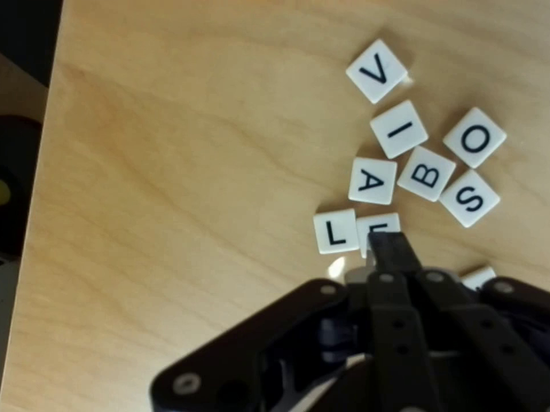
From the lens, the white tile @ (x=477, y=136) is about 17.2 centimetres away.
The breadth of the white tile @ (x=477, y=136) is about 1.9 centimetres.
